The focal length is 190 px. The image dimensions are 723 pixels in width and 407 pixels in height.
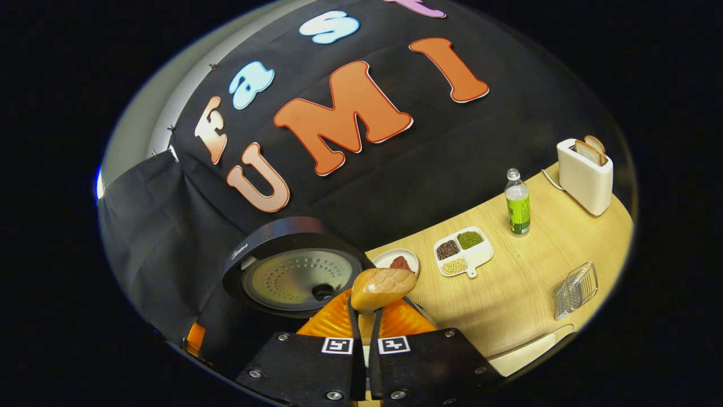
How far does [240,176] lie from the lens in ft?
2.332

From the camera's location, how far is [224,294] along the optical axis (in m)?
0.589

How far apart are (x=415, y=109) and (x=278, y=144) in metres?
0.501

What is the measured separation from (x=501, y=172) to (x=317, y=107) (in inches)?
26.70

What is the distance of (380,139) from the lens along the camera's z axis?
0.520 meters

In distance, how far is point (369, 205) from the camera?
0.676m

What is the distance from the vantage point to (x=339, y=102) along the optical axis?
46.4 cm

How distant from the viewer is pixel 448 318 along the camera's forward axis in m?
0.304

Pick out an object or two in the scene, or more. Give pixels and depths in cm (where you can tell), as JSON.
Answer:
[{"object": "wooden spoon", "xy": [382, 288], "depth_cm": 9.2}, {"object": "open rice cooker", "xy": [294, 272], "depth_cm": 21.6}, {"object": "table", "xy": [508, 294]}]

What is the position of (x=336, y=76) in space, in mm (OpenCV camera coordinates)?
(-78, -460, 404)

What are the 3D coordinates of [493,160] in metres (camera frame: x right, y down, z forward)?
(0.450, -0.185, 0.472)

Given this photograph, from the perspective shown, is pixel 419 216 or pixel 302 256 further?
pixel 419 216

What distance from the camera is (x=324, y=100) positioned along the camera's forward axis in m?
0.466

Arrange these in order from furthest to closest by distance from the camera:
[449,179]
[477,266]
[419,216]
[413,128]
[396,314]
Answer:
[419,216], [449,179], [413,128], [477,266], [396,314]

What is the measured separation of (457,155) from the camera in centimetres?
50.1

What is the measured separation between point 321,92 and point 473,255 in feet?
2.336

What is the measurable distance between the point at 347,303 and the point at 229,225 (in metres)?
1.074

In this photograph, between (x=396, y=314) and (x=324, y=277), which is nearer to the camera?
(x=396, y=314)
